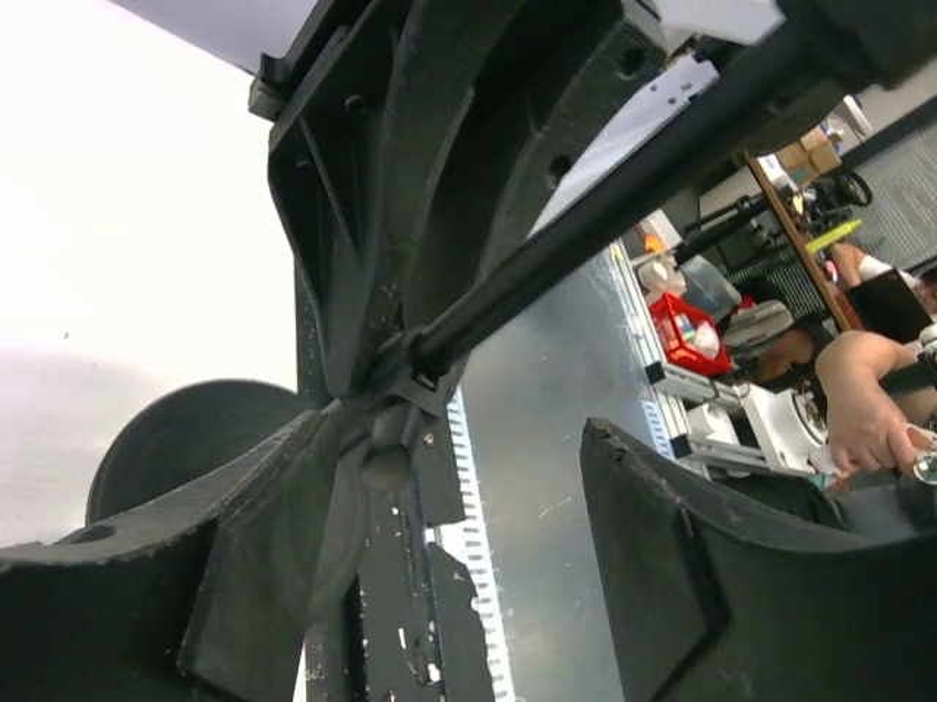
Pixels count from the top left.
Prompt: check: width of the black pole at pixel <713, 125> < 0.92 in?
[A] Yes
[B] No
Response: A

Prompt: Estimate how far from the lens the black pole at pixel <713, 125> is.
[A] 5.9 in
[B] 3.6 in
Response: B

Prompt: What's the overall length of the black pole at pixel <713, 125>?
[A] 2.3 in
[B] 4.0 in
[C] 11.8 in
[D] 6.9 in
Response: B

